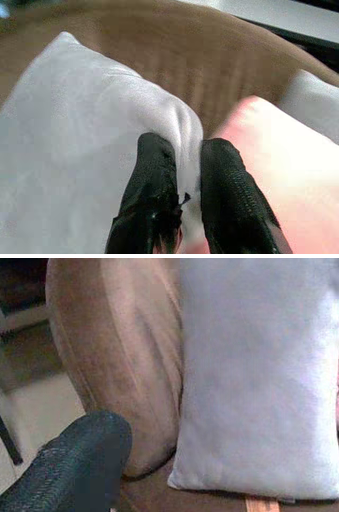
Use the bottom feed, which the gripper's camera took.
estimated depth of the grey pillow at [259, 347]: 0.514 m
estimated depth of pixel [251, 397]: 0.529 m
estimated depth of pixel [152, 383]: 0.572 m
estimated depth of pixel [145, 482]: 0.642 m
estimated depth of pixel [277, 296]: 0.490 m
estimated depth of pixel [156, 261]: 0.691 m
